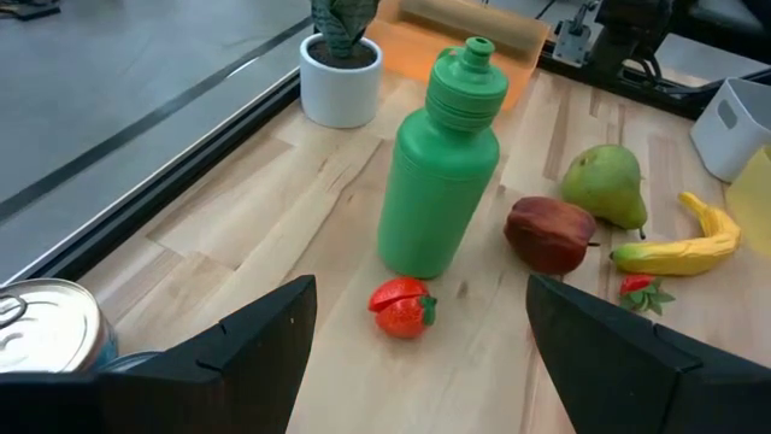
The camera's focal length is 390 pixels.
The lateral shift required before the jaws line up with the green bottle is 2.2 cm right.
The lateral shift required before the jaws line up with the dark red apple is 12.9 cm right.
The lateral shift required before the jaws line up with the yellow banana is 27.4 cm right.
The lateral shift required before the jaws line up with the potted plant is 6.2 cm left.
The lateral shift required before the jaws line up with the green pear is 20.6 cm right.
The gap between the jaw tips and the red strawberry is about 18.1 cm.
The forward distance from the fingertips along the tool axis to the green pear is 28.2 cm.
